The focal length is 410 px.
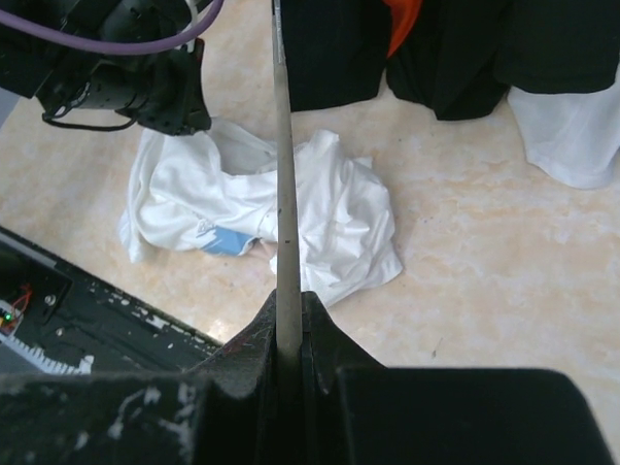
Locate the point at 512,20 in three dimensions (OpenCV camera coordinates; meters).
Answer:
(0.125, -0.131, 0.249)

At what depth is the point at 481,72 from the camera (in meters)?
0.425

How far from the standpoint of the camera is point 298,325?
10.1 centimetres

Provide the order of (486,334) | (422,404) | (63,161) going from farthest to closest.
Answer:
(63,161) > (486,334) > (422,404)

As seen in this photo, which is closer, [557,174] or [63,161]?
[557,174]

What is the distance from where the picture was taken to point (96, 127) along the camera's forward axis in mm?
591

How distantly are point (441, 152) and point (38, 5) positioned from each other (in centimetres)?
40.3

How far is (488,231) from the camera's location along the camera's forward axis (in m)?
0.431

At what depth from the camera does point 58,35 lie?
26.7 centimetres

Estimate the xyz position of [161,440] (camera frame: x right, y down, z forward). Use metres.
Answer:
(-0.011, 0.016, 0.030)

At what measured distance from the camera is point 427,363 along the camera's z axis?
405mm

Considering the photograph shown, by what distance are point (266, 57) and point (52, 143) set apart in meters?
0.395

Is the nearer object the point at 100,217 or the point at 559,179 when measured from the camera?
the point at 559,179

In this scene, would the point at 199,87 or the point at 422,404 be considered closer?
the point at 422,404

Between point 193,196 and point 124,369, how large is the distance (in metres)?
0.231

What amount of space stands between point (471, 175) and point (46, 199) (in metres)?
0.628

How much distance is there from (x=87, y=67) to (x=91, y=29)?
0.095 feet

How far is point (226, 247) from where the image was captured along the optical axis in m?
0.479

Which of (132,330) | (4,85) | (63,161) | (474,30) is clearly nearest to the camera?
(4,85)

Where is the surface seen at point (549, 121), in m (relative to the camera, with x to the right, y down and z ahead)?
(0.258, -0.120, 0.435)

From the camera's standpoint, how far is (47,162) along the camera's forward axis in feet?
2.171

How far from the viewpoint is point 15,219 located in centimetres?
64.0

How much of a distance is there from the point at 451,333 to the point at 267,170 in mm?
279
